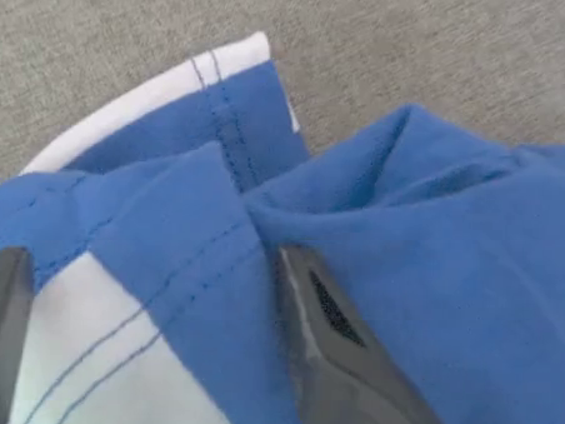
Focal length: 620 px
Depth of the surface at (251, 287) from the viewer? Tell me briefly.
It's about 10.2cm away.
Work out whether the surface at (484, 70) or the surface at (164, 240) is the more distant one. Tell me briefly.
the surface at (484, 70)
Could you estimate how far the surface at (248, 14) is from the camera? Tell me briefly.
17.2cm from the camera.
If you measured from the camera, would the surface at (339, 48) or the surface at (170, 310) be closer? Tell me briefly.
The surface at (170, 310) is closest.
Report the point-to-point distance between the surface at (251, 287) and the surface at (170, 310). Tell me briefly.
Close to 1.4cm.
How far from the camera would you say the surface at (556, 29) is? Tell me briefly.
Somewhere near 19.1cm.
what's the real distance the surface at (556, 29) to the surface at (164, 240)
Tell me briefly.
I'd say 14.5cm.
